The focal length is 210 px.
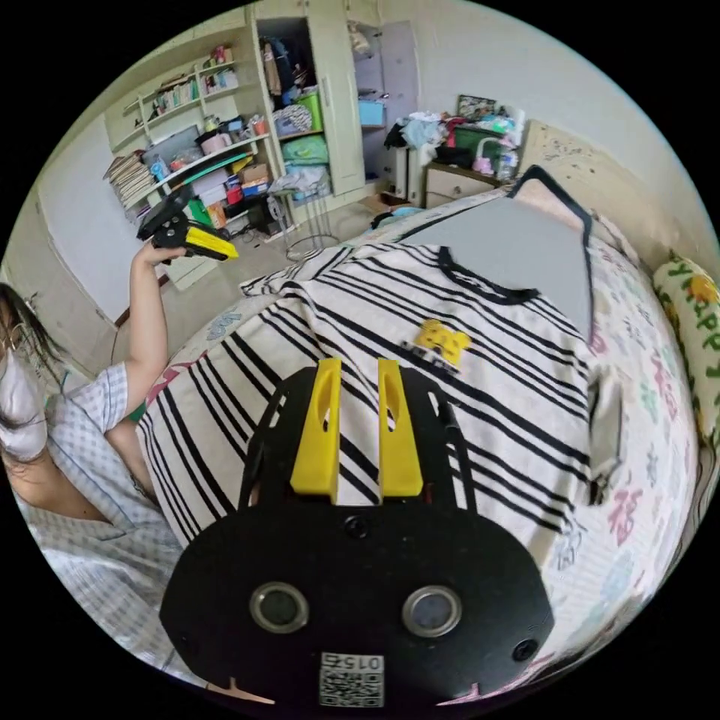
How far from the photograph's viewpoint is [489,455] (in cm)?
19.3

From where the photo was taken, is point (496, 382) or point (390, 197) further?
point (390, 197)

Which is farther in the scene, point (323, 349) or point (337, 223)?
point (337, 223)

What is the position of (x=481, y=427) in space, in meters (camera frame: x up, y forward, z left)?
(-0.069, 0.210, -0.135)

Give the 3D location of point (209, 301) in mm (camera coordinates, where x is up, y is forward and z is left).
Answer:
(450, 1219, 1067)

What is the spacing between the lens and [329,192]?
164.4 centimetres

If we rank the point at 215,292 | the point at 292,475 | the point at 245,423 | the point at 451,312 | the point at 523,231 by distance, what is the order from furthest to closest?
the point at 215,292 → the point at 523,231 → the point at 451,312 → the point at 245,423 → the point at 292,475

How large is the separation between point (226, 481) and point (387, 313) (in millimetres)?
304

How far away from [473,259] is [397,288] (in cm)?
20.6

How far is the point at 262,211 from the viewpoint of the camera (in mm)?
1348

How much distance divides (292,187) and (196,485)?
4.333 ft

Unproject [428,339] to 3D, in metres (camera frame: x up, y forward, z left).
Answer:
(0.036, 0.271, -0.089)

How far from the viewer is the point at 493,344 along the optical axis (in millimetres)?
261

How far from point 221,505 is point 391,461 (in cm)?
23.6

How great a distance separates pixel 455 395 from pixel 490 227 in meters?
0.574

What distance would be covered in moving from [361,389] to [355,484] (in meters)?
0.104

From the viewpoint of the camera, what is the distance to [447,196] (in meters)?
1.141

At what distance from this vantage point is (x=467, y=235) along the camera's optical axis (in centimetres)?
44.0

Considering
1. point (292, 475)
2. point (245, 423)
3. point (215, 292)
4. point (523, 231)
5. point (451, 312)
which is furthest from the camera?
point (215, 292)

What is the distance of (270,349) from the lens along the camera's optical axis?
0.936 ft

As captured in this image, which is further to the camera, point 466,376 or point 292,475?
point 466,376

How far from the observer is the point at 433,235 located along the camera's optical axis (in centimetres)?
44.1

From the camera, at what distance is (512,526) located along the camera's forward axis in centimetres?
15.0
